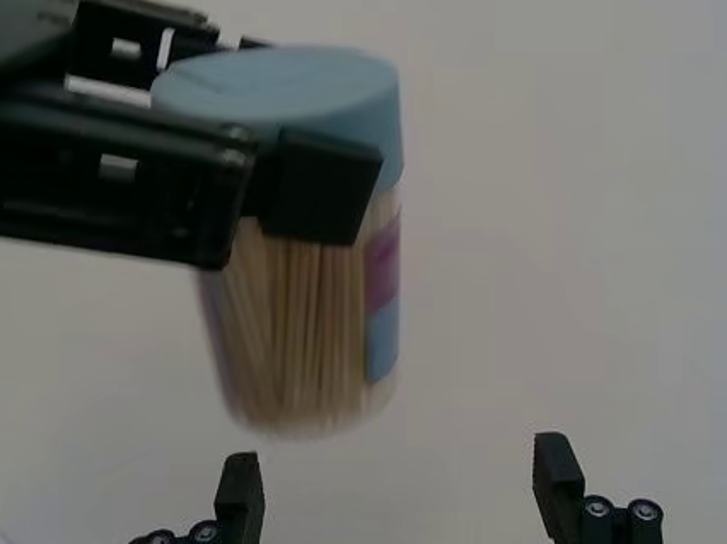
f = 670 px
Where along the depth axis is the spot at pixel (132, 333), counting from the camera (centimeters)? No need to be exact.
Somewhere near 54 centimeters.
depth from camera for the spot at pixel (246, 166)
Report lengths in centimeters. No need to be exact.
Close to 11 centimeters.
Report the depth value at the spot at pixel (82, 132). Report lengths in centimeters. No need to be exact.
10 centimeters or so.
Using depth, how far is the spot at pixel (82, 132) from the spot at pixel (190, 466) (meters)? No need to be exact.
About 0.45 meters apart.
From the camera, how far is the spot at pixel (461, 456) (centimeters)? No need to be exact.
Close to 42 centimeters.
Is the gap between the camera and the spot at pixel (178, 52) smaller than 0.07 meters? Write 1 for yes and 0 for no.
0
